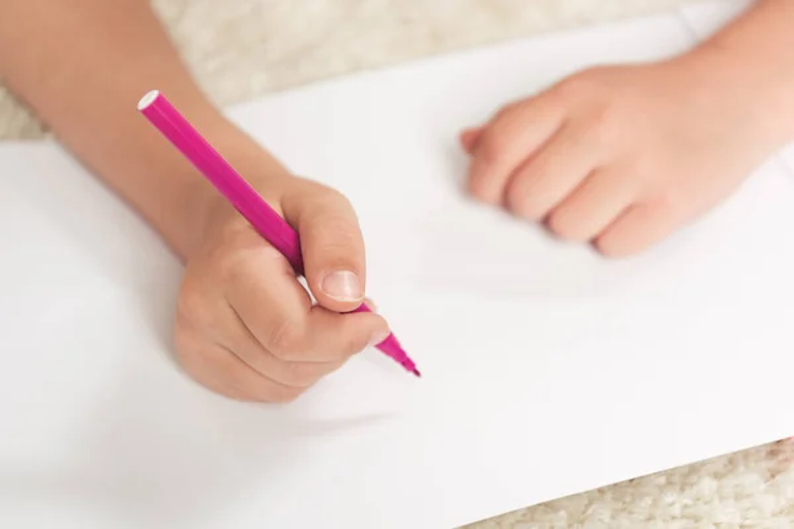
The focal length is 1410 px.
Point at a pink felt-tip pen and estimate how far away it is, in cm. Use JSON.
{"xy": [241, 193], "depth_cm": 45.2}
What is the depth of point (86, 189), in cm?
61.3
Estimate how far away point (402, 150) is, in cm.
62.8
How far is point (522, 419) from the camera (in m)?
0.547
